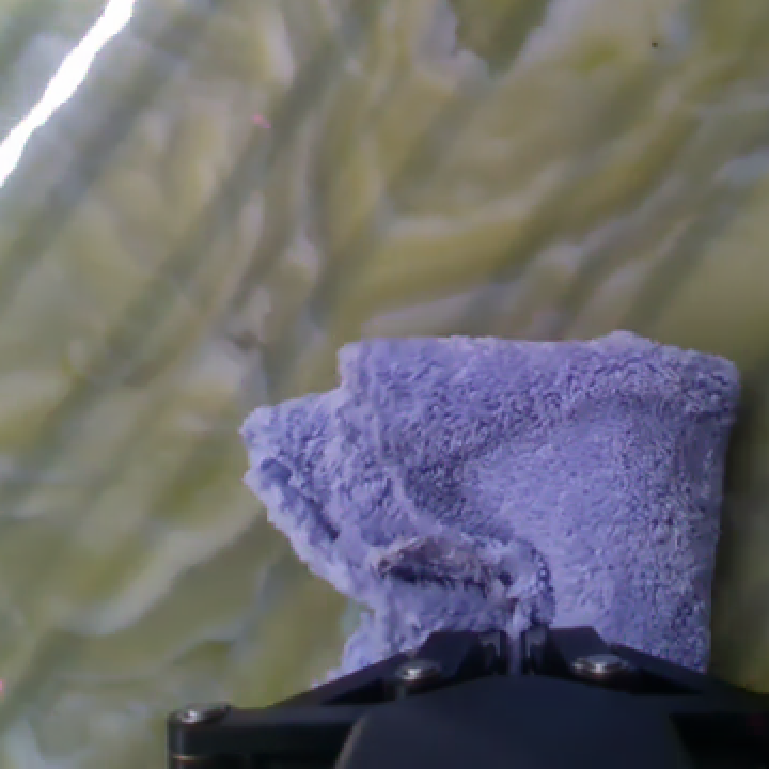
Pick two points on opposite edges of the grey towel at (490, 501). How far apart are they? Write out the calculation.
Real span ~ 11.2 cm
Edge pixels: (266, 503), (719, 500)
Apparent span = sqrt((719 - 266)**2 + (503 - 500)**2) = 453 px
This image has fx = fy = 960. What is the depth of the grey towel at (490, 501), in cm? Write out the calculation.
Depth = focal length * real span / apparent span = 960 * 11.2 / 453 = 23.7 cm
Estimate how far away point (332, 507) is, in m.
0.231
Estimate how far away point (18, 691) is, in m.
0.288
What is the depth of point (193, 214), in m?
0.287
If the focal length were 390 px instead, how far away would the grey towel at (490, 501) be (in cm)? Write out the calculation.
Depth = focal length * real span / apparent span = 390 * 11.2 / 453 = 9.6 cm
